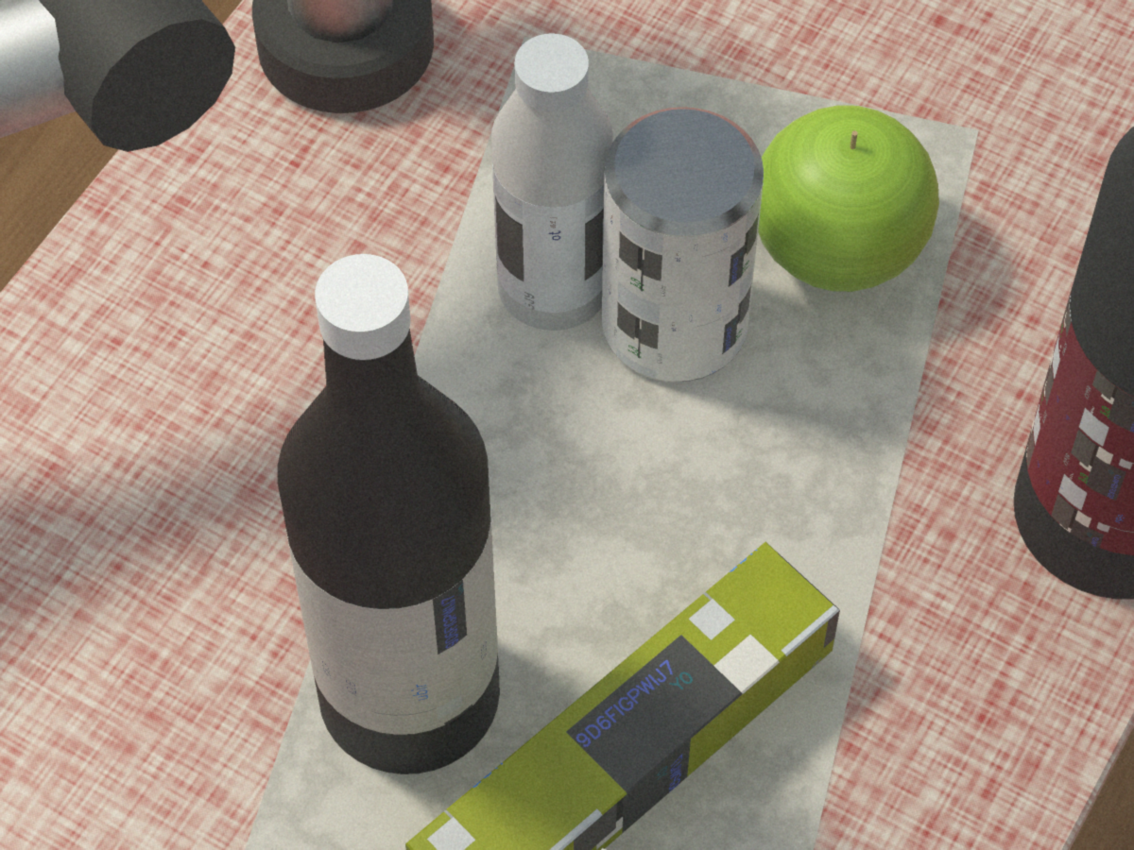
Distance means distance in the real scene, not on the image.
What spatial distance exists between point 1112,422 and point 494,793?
281 millimetres

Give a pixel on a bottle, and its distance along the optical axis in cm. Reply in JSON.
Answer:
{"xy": [390, 537], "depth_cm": 94.9}

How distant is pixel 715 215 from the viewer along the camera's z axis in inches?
43.67

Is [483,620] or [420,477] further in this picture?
[483,620]

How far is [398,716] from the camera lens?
1.066 meters

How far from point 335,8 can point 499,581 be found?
0.927ft

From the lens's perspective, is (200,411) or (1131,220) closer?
(1131,220)

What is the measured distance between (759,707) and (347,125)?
358 mm

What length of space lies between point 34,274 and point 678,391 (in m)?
0.301

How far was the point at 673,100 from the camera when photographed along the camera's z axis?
1.292 metres

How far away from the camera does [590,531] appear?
1.173 m

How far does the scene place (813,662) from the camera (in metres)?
1.133

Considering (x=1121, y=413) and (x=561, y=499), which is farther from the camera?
(x=561, y=499)

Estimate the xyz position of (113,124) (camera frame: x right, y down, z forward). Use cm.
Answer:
(-17.2, -11.5, 103.2)

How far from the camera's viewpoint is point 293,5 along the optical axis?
1.261m

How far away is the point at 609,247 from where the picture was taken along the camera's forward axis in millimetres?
1152

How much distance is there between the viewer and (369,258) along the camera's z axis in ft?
2.895

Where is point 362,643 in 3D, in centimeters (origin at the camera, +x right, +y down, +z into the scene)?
(-7.6, 8.2, 101.3)
